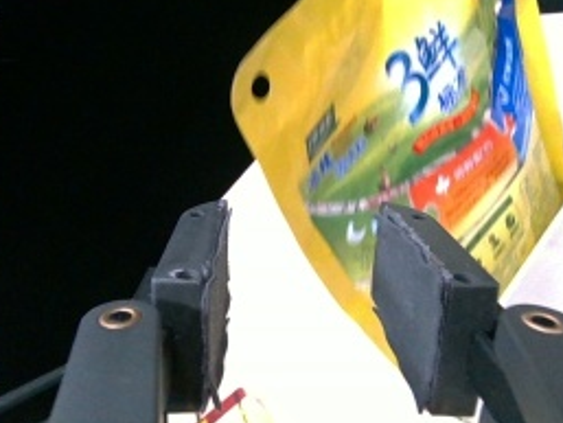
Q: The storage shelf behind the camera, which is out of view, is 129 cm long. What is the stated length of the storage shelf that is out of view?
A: The storage shelf is stated to be 129 cm long.
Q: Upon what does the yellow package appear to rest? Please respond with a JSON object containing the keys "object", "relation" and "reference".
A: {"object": "yellow package", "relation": "on", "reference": "white surface"}
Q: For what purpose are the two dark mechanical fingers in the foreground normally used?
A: Grasping and holding objects
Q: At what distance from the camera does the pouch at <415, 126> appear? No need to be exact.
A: 0.18 m
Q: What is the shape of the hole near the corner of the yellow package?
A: The hole is roughly round.
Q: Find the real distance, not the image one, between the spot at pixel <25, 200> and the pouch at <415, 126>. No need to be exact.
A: 0.95 m
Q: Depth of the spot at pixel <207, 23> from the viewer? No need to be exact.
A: 1.04 m
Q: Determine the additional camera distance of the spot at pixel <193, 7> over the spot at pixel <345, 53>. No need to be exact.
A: 0.85 m
